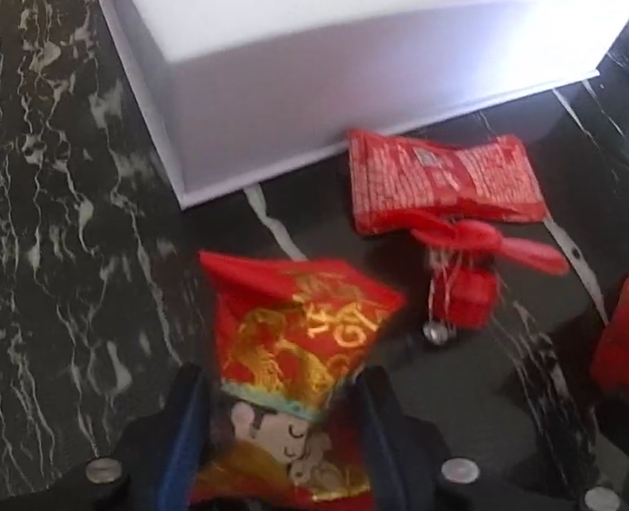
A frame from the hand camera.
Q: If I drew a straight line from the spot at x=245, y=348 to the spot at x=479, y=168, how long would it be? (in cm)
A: Around 10.8 cm.
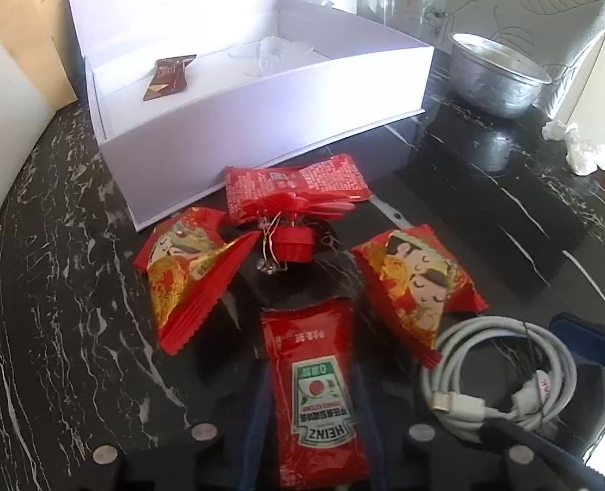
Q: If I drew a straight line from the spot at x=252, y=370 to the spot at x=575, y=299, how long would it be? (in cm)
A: Around 17.7 cm.
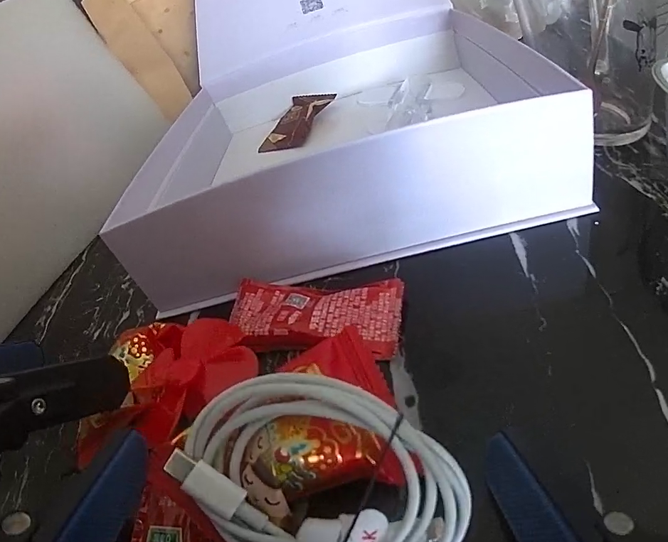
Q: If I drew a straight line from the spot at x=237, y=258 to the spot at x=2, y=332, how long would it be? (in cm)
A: Around 23.9 cm.
